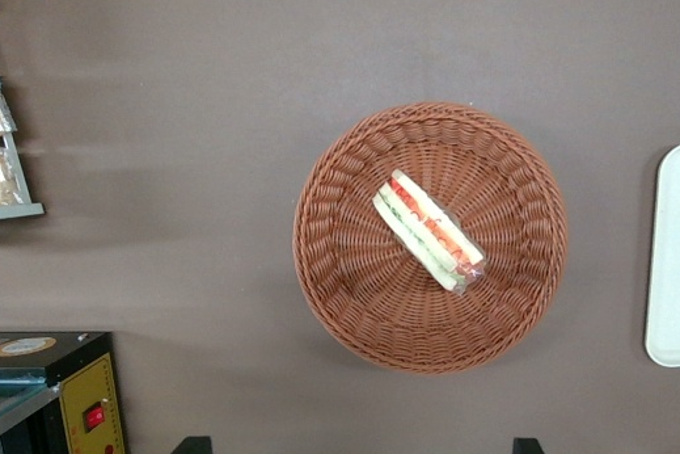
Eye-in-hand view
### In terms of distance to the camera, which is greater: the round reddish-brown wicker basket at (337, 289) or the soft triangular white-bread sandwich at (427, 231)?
the round reddish-brown wicker basket

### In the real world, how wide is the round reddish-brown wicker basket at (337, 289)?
11.4 in

